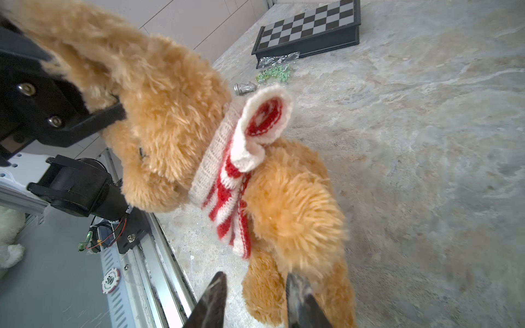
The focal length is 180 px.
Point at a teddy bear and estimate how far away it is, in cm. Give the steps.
Pixel: (201, 148)
Edge pixels: (125, 198), (287, 92)
Span in the image = √((287 − 125)² + (198 − 92)²) = 194 px
True span ≈ 13.0 cm
Depth = focal length × true span / span in the image = 180 × 13.0 / 194 = 12.1 cm
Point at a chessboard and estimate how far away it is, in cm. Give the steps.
Pixel: (323, 30)
Edge pixels: (254, 44), (360, 19)
Span in the image = √((360 − 254)² + (44 − 19)²) = 109 px
True span ≈ 24.5 cm
Depth = focal length × true span / span in the image = 180 × 24.5 / 109 = 40.5 cm
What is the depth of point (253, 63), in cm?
52.9
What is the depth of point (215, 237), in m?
0.315
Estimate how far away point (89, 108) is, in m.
0.125
